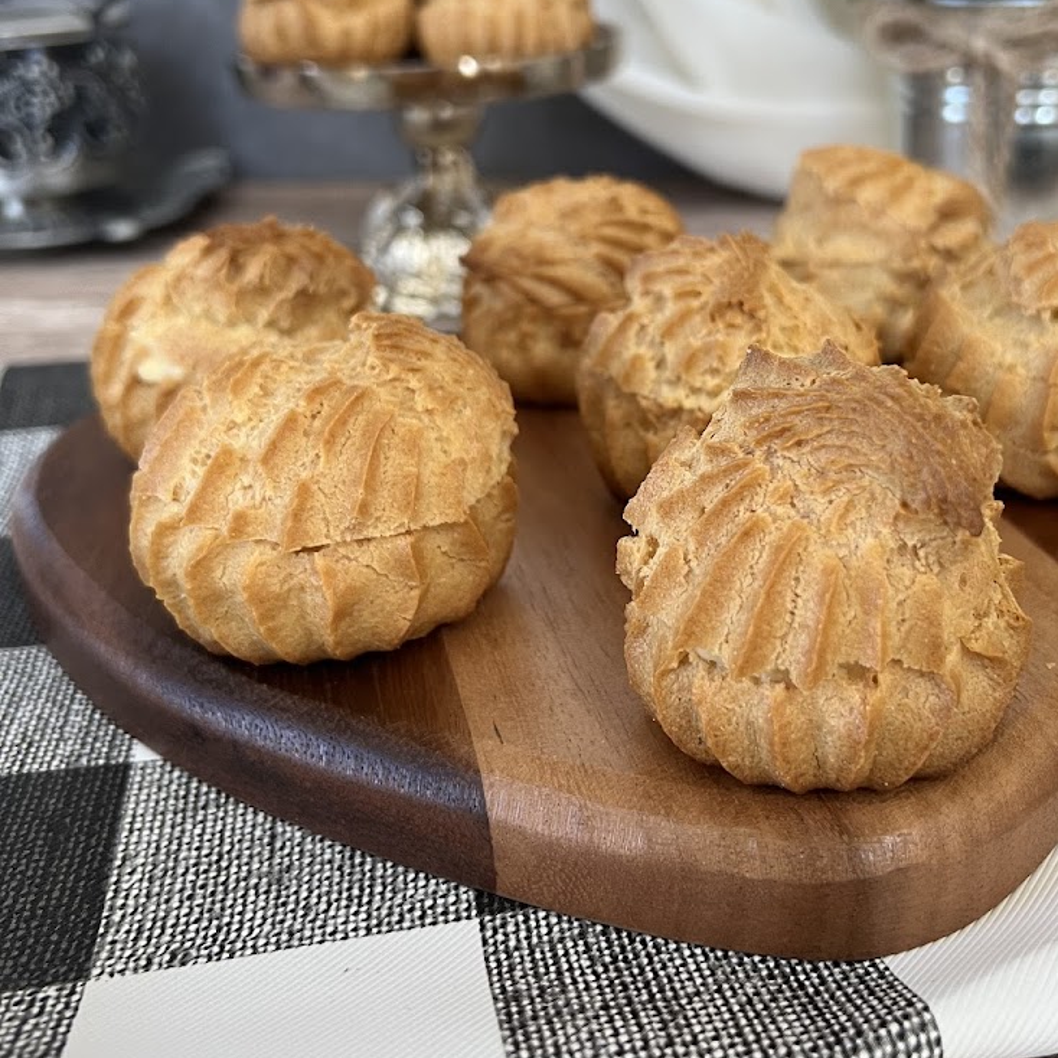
The silver cake stand is roughly 4.1 inches across.
For the pastry on wooden board @ (825, 580), the width is 2.6 inches.
Checking the silver cake stand against the two-tone wooden board @ (585, 748), the farther from the camera turns out to be the silver cake stand.
From the look of it, the pastry on wooden board @ (825, 580) is 14.8 inches from the camera.
